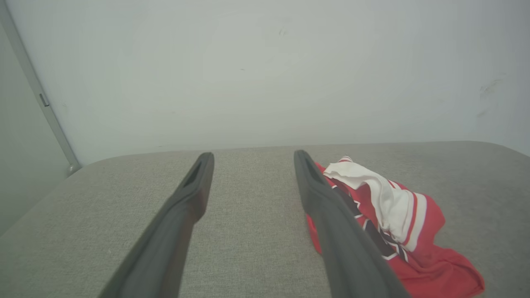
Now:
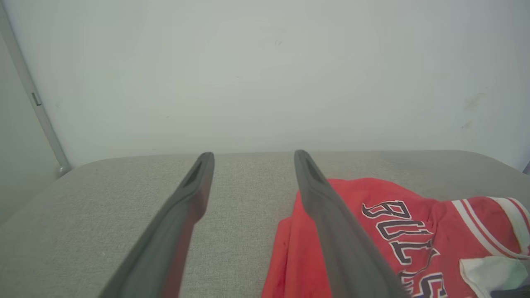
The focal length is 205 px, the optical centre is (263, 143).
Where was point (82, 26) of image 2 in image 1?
[84, 25]
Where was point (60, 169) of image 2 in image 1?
[70, 168]
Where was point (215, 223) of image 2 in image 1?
[221, 220]
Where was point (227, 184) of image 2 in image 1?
[233, 180]
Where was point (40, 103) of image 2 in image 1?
[48, 104]
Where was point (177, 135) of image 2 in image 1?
[182, 132]
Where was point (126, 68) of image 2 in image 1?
[130, 66]
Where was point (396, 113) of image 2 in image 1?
[407, 103]
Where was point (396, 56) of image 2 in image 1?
[406, 43]
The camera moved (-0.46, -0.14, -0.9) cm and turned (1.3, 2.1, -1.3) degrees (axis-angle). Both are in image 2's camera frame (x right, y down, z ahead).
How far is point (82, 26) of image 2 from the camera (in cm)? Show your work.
Same point in image 1: (84, 25)
Lens distortion: too large to triangulate
Estimated depth ≈ 47.1 cm
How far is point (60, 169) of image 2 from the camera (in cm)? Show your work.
Same point in image 1: (70, 168)
Lens distortion: too large to triangulate
Estimated depth ≈ 60.0 cm
